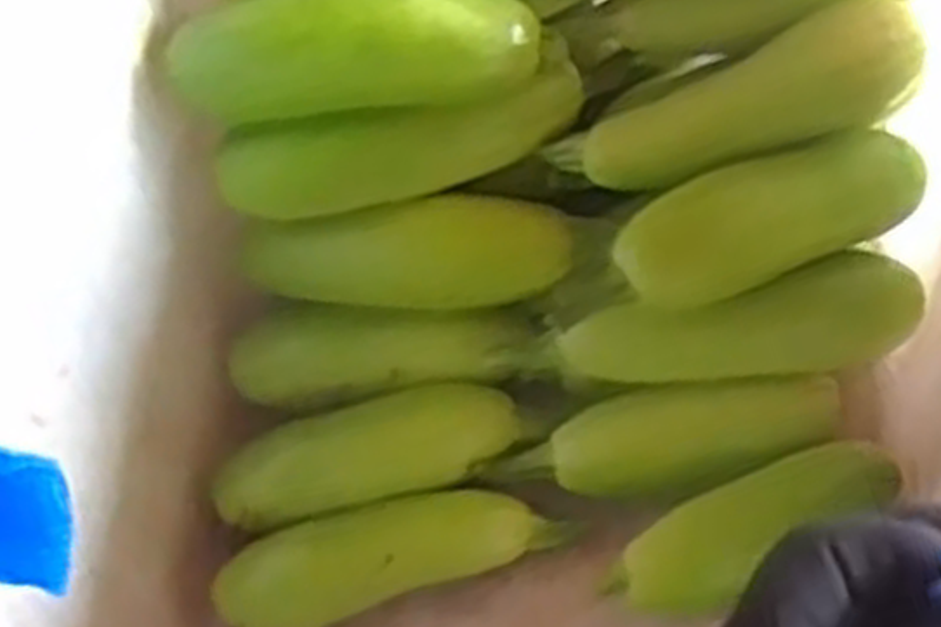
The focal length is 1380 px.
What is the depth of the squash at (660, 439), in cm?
82.5
